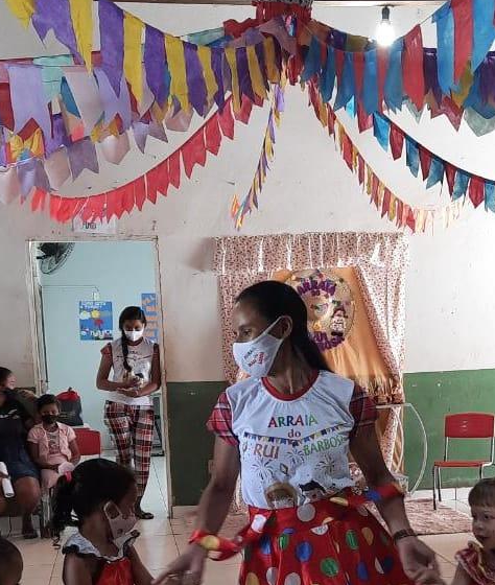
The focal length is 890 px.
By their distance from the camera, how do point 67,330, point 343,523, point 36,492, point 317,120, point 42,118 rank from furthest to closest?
1. point 67,330
2. point 317,120
3. point 36,492
4. point 42,118
5. point 343,523

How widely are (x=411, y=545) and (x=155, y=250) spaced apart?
17.5ft

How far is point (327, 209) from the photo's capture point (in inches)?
288

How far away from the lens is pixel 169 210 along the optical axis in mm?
7148

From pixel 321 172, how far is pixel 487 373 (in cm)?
222

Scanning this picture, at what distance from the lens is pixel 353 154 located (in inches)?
251

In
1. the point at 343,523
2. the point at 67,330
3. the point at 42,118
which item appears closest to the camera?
the point at 343,523

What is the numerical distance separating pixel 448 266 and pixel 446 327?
0.52 meters

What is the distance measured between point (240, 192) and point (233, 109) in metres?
2.88

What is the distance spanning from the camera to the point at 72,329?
985cm

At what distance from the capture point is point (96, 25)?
2.80m

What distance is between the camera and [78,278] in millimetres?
9869

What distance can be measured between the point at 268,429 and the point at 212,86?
1731 mm

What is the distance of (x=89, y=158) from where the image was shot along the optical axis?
4370 mm

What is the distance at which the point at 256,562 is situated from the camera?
2.18 meters

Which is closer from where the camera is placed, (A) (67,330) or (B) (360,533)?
(B) (360,533)

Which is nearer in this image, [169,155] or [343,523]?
[343,523]

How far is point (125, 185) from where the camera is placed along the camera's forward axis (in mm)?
6445

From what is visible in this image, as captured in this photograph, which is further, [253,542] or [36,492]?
[36,492]

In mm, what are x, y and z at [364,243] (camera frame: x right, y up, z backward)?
(961, 388, -7205)

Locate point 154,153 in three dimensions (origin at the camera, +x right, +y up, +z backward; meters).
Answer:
(-0.72, 1.08, -7.12)

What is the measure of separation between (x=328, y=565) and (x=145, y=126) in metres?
2.64

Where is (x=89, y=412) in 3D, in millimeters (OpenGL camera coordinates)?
(-1748, -1342, -9929)
